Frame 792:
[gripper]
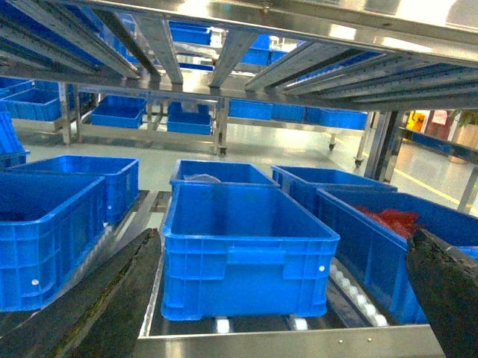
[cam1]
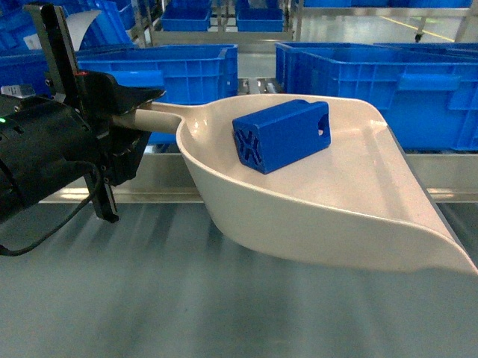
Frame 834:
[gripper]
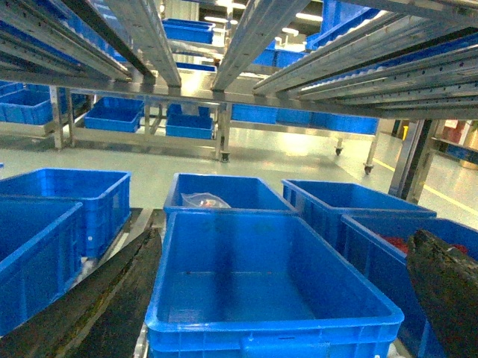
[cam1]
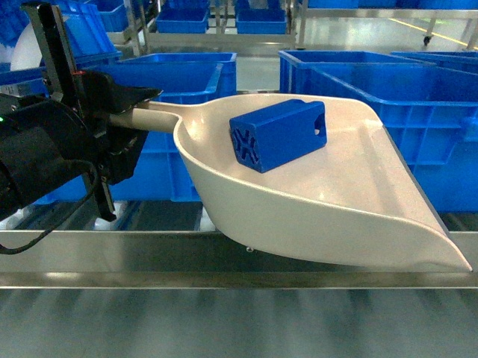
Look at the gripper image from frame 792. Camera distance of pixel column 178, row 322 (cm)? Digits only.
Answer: 53.1
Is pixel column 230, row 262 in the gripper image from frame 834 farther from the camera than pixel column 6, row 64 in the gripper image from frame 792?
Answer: no
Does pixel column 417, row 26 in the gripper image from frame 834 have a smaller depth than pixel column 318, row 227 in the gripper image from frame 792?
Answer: yes
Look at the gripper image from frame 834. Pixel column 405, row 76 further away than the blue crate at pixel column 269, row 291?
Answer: no
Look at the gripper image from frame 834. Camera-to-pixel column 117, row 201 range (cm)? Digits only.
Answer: 95.1
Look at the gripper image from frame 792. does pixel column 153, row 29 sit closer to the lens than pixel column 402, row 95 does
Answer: yes
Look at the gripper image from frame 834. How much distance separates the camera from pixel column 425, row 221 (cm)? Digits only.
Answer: 88.3
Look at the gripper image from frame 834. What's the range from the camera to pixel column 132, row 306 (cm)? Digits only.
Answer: 8.1
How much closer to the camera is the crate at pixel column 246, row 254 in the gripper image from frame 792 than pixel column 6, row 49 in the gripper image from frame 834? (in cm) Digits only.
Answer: 11.5
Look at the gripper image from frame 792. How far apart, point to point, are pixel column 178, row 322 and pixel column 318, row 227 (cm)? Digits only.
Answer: 33.5
